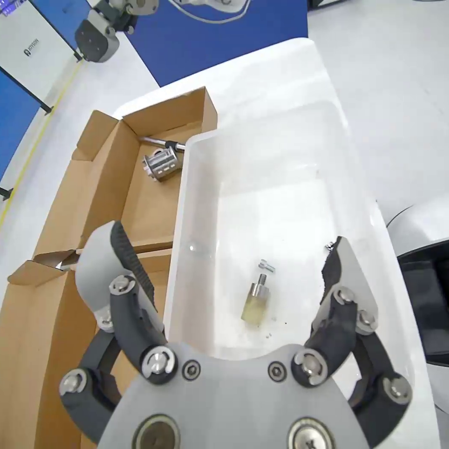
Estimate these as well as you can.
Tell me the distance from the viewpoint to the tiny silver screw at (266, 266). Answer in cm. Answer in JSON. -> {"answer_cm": 27.3}
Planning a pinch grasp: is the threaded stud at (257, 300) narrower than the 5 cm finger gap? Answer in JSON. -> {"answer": true}
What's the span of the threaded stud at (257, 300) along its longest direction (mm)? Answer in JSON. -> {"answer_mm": 64}
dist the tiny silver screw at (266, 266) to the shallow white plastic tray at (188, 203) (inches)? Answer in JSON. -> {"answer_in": 5.2}
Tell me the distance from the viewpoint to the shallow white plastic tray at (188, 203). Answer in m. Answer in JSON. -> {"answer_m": 0.257}
